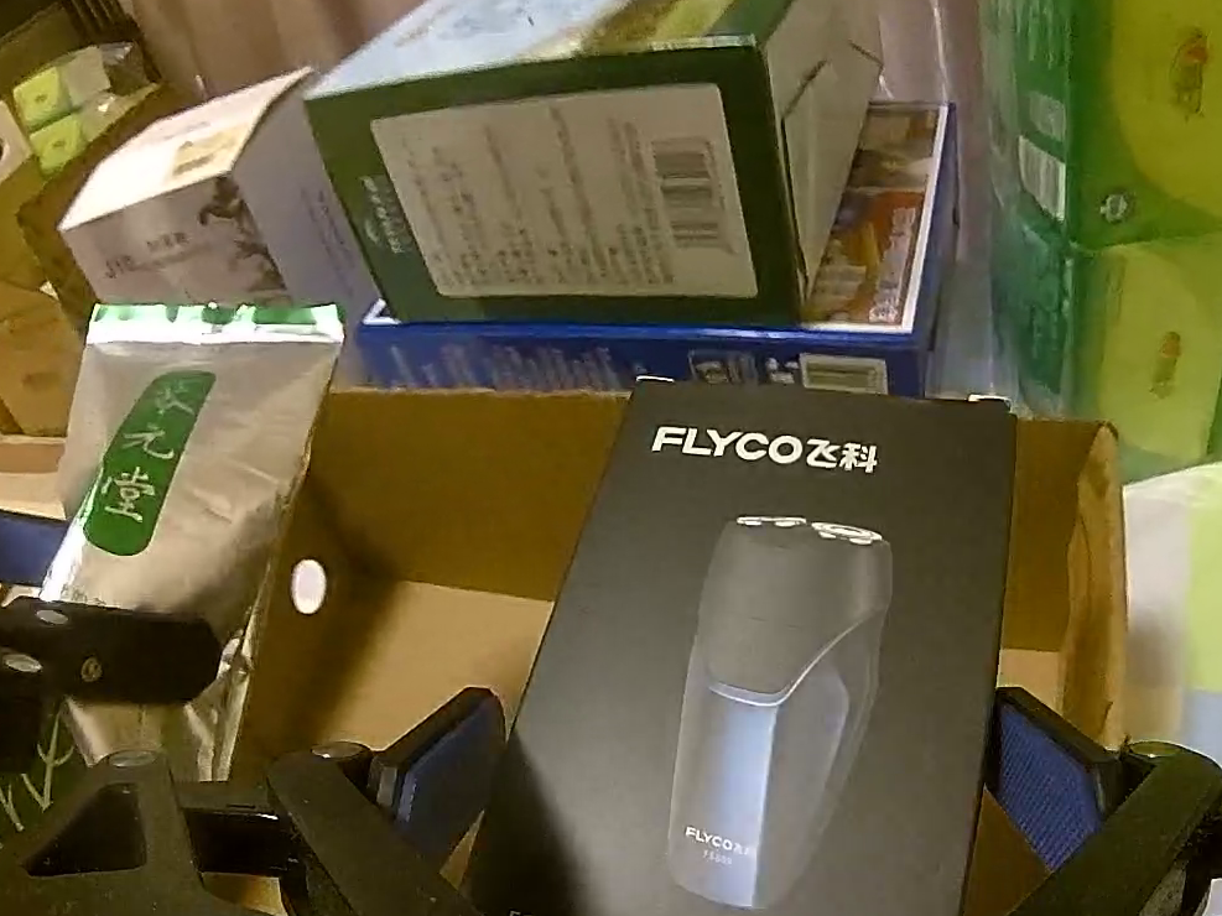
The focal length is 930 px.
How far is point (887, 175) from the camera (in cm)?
44.2
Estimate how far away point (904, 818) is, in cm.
11.7
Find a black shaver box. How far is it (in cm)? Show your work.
Position in the image: (770, 654)
Edges: (534, 665), (991, 698)
Size in pixels = sqrt((991 - 534)^2 + (698 - 665)^2) = 458 px
True size ≈ 6.8 cm
Depth = focal length * true size / size in pixels = 930 * 6.8 / 458 = 13.8 cm
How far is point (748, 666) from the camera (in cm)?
13.0
